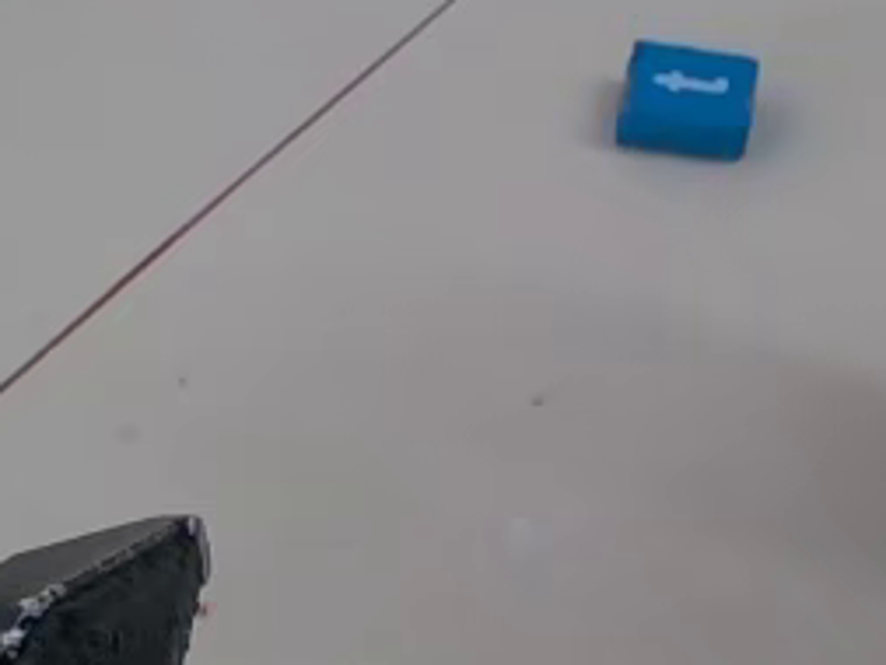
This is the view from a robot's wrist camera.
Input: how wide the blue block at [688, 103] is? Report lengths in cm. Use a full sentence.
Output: The breadth of the blue block at [688, 103] is about 2.6 cm.
